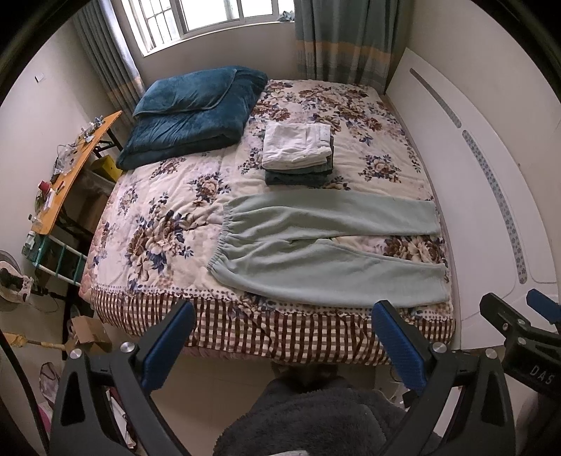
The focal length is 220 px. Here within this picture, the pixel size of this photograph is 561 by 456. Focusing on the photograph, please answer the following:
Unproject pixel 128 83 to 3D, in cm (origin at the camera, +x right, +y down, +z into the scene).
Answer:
(-130.3, -134.5, 114.1)

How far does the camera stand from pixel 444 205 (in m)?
0.807

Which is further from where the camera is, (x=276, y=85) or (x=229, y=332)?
(x=276, y=85)

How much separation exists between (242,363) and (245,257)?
0.728 metres

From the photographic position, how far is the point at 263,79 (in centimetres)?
123.5

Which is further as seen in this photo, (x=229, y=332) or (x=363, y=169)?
(x=363, y=169)

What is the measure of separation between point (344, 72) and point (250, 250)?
1.622 meters

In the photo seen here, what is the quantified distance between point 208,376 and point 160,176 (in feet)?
3.842

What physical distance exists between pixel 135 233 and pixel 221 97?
34.71 inches

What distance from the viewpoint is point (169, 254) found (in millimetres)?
783

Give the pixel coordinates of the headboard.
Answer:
(491, 196)

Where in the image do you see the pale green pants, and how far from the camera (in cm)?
[325,253], 75.1 cm

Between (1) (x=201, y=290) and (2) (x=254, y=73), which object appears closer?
(1) (x=201, y=290)

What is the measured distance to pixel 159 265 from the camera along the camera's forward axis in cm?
76.4

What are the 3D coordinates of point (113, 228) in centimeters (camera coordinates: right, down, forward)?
(-84.5, -4.6, 85.5)

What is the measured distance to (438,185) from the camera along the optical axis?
2.790 ft

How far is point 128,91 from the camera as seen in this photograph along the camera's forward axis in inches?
47.34

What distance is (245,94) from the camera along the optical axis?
1.094m

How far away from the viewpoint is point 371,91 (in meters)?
1.247
